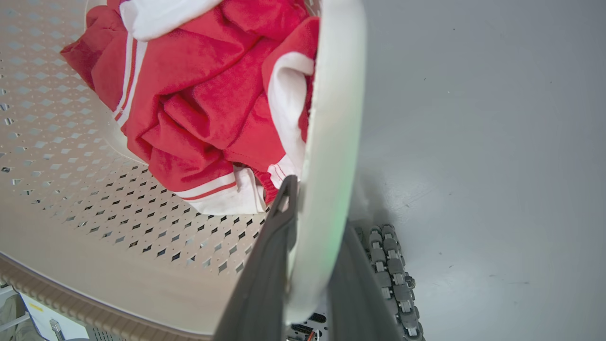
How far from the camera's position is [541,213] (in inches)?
11.35
